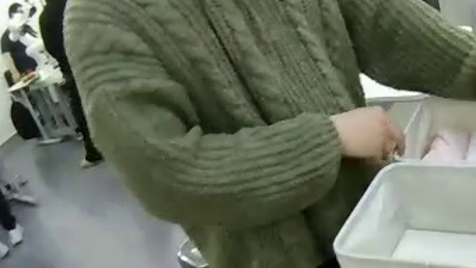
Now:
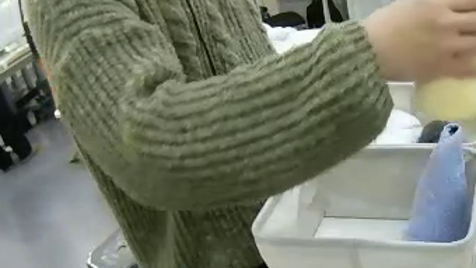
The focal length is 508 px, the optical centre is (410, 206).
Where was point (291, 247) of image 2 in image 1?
[370, 264]
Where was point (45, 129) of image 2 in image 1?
hidden
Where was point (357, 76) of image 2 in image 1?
moved
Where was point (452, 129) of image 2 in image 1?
out of view
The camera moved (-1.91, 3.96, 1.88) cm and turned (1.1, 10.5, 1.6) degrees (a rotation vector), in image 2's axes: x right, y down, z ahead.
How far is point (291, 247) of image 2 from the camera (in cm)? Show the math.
Match in image 1: (370, 264)
Lens distortion: small
Corrected for the turn = (370, 264) rotated by (-1.1, -10.5, -1.6) degrees = (276, 278)
Disparity in y = 278 − 247 = 31 px
Pixels from centre = 278 − 206 = 72 px
Depth = (focal length × move down − pixels from centre × move ahead) / disparity = (508 × 3.96 − 72 × 1.88) / 31 = (2011.68 − 135.36) / 31 = 1876.32 / 31 = 60.5 cm
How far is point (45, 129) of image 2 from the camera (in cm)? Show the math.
Match in image 1: hidden, so can't triangulate
Estimated depth ≈ 370.1 cm
